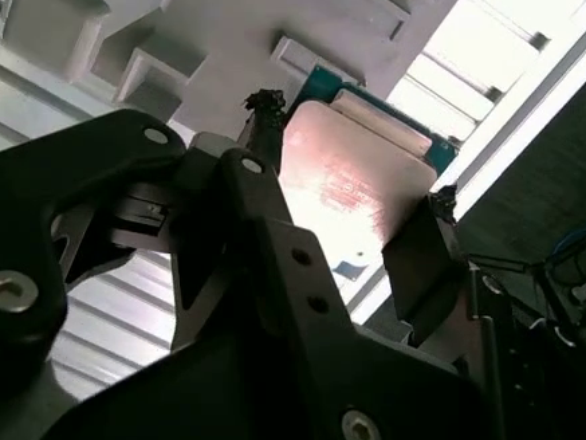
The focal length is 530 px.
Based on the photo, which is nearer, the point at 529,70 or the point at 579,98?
the point at 529,70

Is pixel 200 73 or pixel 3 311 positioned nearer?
pixel 3 311

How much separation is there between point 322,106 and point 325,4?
0.192 m

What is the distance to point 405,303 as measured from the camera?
13.7 cm

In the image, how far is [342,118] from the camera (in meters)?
0.138

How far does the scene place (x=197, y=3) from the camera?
309mm

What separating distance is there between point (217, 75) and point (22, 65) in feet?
0.425

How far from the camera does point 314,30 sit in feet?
1.021

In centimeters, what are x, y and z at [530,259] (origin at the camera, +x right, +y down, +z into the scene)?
(62.6, 10.4, 138.6)

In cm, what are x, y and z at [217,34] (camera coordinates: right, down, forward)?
(-4.5, -11.1, 31.7)

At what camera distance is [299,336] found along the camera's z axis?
7.2 cm

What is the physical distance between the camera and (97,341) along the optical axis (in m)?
0.468

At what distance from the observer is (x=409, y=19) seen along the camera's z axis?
294 millimetres

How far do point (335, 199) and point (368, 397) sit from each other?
0.278 ft

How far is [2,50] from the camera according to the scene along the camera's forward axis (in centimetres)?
33.9

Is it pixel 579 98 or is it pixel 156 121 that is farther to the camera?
pixel 579 98

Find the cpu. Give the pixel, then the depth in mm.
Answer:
(356, 164), 143 mm

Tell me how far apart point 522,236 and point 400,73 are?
45.75 inches
